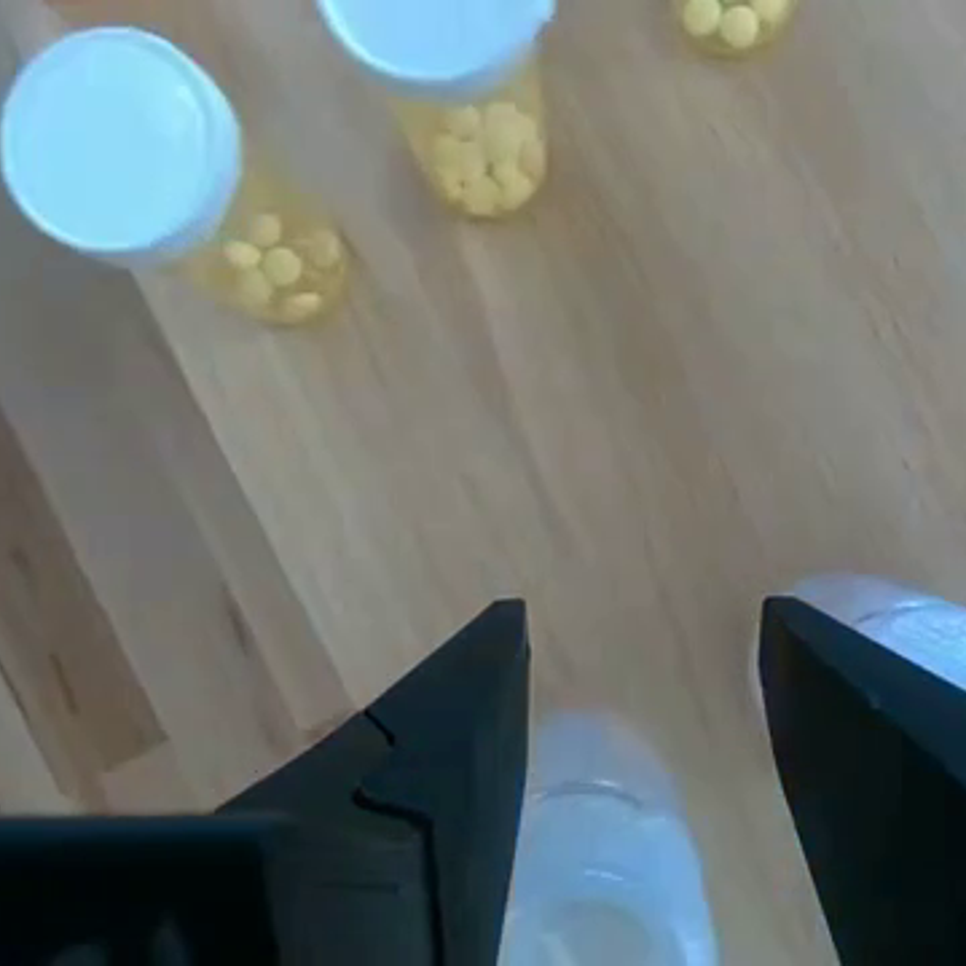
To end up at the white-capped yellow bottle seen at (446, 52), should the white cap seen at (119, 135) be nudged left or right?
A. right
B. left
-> A
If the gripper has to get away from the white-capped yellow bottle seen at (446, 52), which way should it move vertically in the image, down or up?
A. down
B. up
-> A
